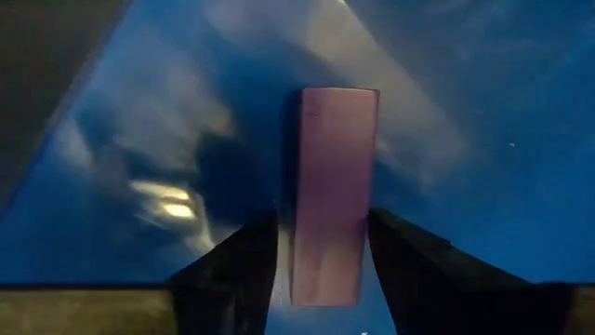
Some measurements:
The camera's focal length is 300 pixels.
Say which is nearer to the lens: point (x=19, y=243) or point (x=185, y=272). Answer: point (x=185, y=272)
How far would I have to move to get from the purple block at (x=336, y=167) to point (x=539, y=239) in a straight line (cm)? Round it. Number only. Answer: 10
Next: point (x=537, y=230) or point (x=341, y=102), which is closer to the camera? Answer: point (x=341, y=102)
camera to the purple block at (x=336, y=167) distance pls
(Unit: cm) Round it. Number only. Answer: 10
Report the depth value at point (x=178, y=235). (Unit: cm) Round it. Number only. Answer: 10
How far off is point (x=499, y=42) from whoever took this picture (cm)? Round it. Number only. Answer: 11
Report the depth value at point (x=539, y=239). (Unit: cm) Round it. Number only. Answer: 12
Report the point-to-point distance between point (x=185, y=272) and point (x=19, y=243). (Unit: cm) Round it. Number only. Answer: 7
